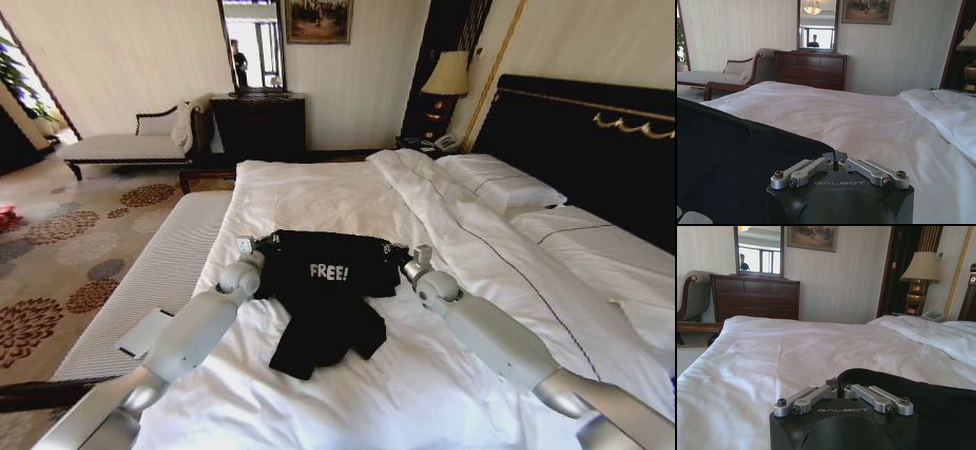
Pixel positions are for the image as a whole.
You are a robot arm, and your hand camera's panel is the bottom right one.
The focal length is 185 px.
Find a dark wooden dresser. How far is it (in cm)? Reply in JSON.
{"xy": [756, 298], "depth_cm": 253.3}
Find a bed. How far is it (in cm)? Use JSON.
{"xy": [784, 352], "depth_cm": 71.8}
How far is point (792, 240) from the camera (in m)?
2.829
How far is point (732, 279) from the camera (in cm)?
239.5
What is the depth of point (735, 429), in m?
0.355
